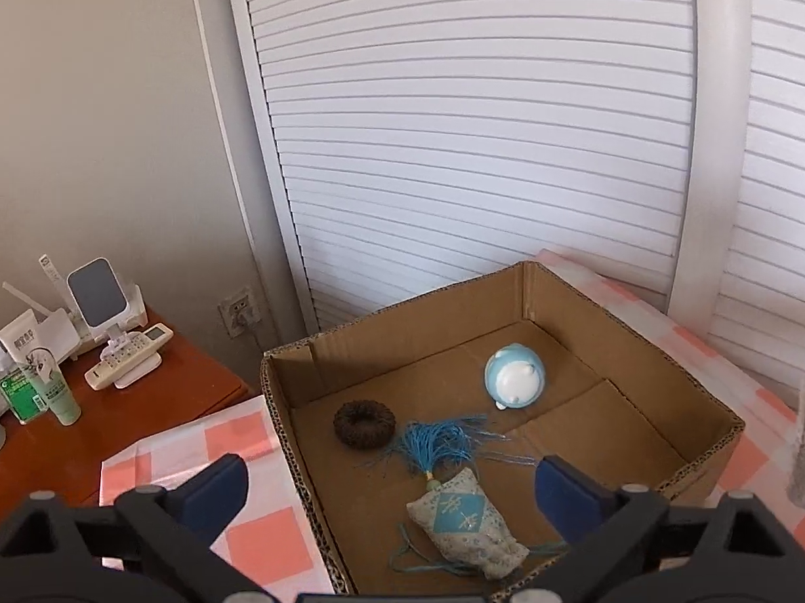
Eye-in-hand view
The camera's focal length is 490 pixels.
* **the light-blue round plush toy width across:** 46 mm
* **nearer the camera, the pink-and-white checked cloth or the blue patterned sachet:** the blue patterned sachet
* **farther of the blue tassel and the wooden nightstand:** the wooden nightstand
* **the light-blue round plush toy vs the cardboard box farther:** the light-blue round plush toy
